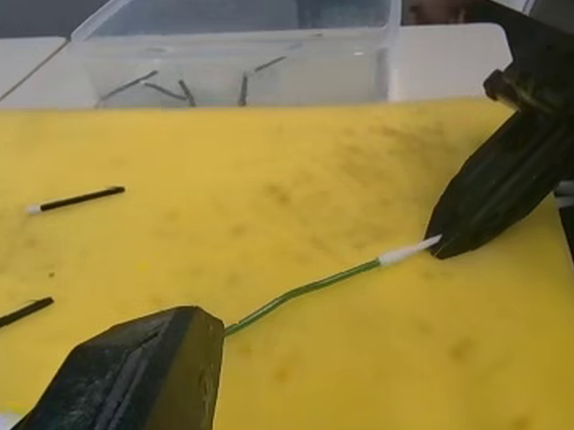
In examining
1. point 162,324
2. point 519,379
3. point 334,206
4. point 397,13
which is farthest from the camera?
point 397,13

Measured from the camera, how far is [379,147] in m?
0.355

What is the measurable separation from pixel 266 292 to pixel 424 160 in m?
0.126

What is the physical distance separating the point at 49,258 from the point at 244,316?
0.105 meters

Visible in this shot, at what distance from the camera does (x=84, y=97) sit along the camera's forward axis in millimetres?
488

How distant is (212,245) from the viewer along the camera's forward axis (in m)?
0.296

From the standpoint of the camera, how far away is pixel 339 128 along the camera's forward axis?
0.380 m

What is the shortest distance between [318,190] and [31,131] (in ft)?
0.664

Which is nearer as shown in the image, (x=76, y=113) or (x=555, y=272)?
(x=555, y=272)

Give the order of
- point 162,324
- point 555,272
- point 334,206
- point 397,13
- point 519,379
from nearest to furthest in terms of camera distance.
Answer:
point 162,324 < point 519,379 < point 555,272 < point 334,206 < point 397,13

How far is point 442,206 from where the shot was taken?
0.912 ft

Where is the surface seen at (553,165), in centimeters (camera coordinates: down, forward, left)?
(-2.1, 25.0, -10.8)

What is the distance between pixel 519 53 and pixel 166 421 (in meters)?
0.228

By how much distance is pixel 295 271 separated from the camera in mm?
273

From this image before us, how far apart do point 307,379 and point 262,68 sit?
0.246 m

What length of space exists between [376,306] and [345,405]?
0.049 metres

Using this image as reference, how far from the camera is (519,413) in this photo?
19.8 cm

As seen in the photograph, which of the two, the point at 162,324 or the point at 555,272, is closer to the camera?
the point at 162,324

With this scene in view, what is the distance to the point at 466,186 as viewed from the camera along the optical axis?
27.2 centimetres

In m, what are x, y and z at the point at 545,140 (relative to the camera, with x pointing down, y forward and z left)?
(-0.030, 0.250, -0.104)

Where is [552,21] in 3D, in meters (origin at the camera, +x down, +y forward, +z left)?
(-0.065, 0.211, -0.089)

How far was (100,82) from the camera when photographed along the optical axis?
438 millimetres
